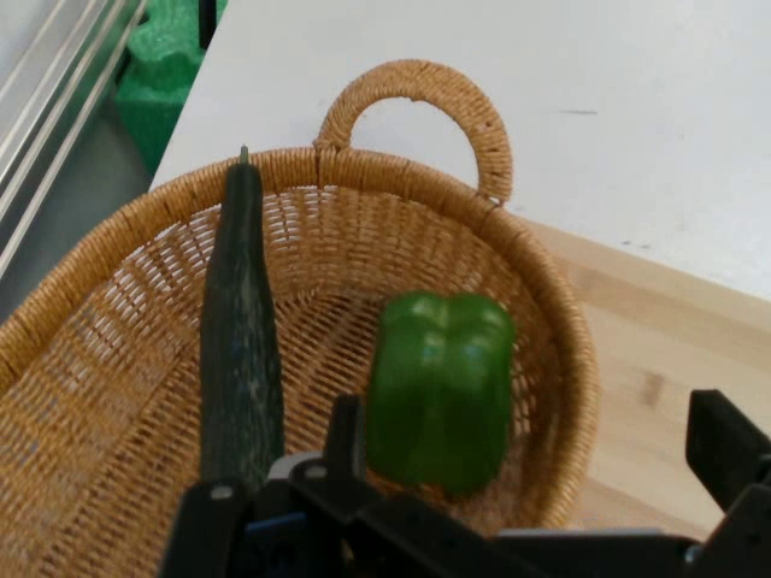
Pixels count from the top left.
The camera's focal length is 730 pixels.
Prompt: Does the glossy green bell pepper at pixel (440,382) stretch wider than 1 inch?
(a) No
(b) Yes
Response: b

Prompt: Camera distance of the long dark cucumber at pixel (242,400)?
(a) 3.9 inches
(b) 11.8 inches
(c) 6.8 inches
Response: b

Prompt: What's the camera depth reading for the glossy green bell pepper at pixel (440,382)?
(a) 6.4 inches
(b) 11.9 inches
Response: b

